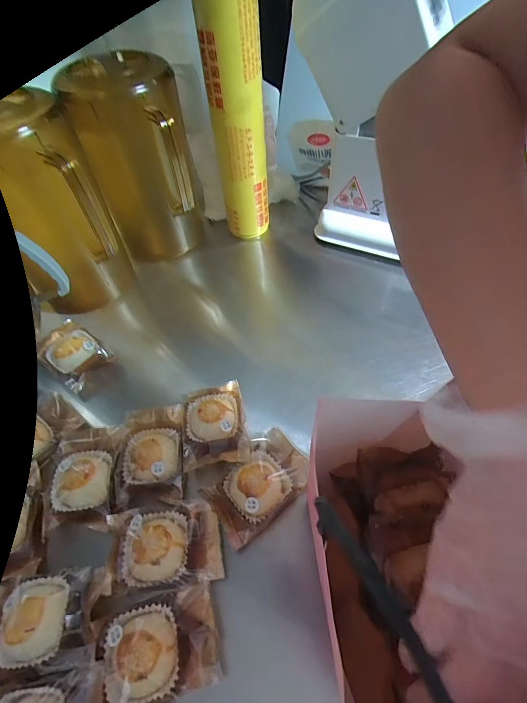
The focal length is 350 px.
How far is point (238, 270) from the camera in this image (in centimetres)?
79.5

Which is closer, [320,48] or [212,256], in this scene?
[320,48]

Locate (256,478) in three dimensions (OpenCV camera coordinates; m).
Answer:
(-0.007, 0.140, 0.380)

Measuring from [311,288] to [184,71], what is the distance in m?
0.489

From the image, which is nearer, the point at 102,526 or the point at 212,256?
the point at 102,526

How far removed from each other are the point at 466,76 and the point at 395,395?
38.0cm

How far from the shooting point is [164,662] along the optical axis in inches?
11.80

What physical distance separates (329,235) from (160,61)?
1.285ft

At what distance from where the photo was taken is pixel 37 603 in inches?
12.87

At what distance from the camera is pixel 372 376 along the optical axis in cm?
50.4

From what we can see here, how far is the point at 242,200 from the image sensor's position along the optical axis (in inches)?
26.45

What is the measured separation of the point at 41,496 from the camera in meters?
0.413

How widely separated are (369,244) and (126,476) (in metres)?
0.569

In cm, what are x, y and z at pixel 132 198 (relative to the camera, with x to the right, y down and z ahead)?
(-25.4, -29.8, 67.2)

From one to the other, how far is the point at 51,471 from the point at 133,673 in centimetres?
24.0

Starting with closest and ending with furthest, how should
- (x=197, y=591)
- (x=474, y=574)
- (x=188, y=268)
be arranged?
1. (x=474, y=574)
2. (x=197, y=591)
3. (x=188, y=268)

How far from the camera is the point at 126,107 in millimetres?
505

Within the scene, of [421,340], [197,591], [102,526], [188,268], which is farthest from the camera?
[188,268]

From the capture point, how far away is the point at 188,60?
2.546ft

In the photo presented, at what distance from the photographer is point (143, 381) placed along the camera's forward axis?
33.60 inches

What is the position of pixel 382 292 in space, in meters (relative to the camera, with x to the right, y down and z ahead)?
(0.274, -0.135, 0.795)

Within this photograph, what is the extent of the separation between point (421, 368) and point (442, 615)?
40.7 cm

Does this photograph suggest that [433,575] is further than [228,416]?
No
